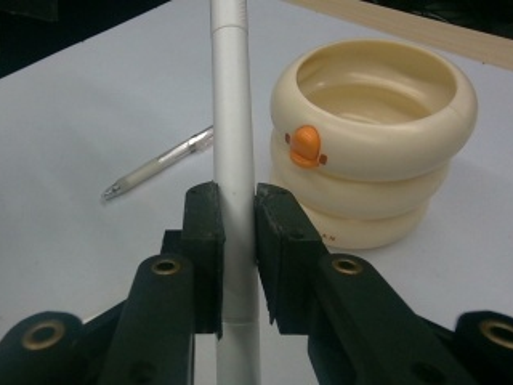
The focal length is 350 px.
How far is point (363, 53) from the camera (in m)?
0.210
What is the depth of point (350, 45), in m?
0.207
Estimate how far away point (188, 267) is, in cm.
6.5
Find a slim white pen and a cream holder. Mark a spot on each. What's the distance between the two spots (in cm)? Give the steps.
Slim white pen: pixel (197, 141), depth ≈ 30.2 cm
Cream holder: pixel (375, 105), depth ≈ 22.9 cm
Gap in the image plane ≈ 12.0 cm
Depth gap = 30.2 - 22.9 = 7.3 cm
Distance = √(gap in the image plane² + depth gap²) = √(12.0² + 7.3²) = 14.0 cm
